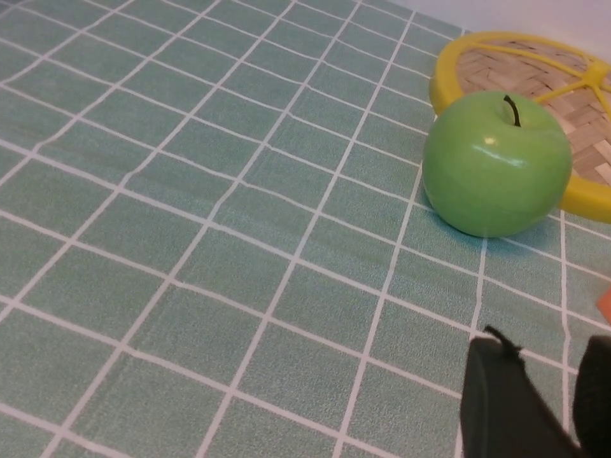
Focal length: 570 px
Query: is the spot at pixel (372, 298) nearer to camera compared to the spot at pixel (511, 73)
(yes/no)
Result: yes
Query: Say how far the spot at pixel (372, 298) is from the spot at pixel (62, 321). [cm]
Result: approx 13.8 cm
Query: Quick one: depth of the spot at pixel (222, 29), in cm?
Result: Roughly 42.4 cm.
